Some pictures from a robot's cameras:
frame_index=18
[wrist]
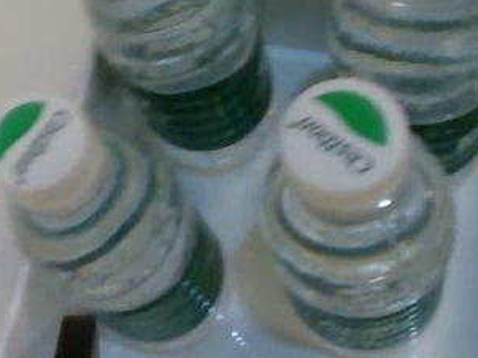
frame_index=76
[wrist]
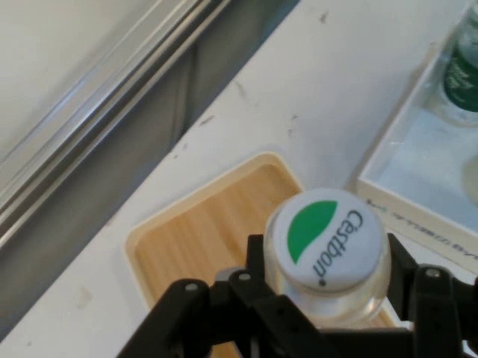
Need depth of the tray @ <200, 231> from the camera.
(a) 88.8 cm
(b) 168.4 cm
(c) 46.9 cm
(c)
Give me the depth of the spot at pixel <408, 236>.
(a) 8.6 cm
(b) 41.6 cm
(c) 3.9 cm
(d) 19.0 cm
(b)
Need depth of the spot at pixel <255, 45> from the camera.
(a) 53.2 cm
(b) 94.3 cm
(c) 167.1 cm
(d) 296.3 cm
(b)
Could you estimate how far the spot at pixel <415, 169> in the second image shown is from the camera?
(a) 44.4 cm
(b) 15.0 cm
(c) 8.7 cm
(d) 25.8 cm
(a)
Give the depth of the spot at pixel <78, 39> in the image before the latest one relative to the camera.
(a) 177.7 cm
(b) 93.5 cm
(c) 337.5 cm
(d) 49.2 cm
(d)
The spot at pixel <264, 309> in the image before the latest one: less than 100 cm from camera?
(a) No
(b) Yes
(b)
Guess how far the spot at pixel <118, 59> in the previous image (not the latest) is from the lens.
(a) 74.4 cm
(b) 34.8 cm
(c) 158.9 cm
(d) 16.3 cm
(b)
